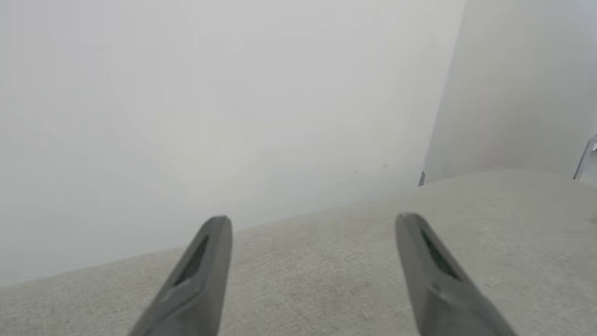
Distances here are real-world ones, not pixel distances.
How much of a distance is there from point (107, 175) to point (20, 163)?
7.6cm

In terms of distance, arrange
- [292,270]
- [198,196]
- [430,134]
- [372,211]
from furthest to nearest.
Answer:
[430,134] > [198,196] > [372,211] > [292,270]

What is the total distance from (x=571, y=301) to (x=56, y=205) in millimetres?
459

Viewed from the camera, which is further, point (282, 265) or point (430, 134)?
point (430, 134)

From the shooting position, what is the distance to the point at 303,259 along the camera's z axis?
0.312 meters

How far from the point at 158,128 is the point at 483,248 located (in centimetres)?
34.0

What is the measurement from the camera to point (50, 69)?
0.371 metres

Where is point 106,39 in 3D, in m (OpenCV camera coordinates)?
(-0.176, -0.119, 0.386)

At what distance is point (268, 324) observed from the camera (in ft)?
0.819

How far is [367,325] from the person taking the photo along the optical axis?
0.826ft

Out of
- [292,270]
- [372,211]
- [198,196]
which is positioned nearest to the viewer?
[292,270]

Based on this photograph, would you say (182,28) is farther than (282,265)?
Yes

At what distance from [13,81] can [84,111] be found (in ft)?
0.202

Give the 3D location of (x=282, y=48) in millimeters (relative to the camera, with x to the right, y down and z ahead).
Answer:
(-17, -143, 493)

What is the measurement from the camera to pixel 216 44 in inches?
17.58

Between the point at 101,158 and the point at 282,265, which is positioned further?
the point at 101,158

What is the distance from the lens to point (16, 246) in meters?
0.414

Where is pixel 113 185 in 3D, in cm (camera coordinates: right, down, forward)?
(-19.3, 1.7, 44.5)

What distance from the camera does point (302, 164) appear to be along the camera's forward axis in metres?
0.586

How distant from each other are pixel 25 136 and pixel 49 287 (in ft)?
0.574

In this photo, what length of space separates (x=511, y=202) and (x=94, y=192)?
17.22 inches

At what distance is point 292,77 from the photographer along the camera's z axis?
20.42 inches

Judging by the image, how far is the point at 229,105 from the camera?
48.4 cm
